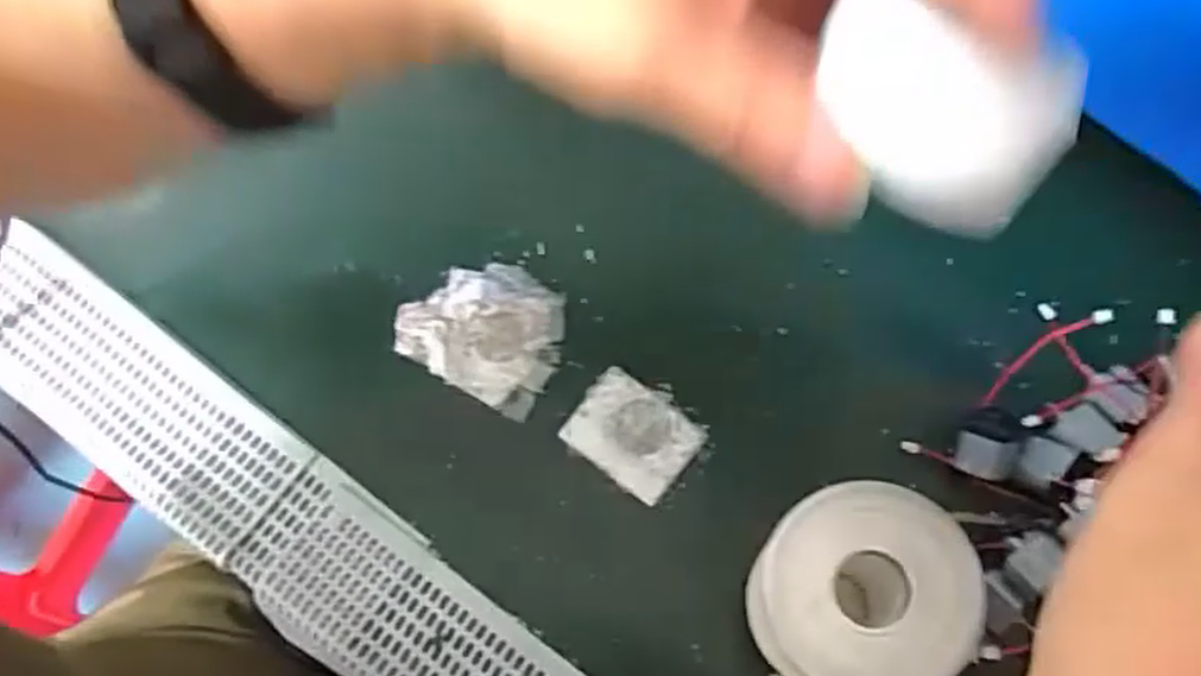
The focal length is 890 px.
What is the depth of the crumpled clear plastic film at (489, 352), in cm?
35.7
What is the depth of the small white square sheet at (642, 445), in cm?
34.4
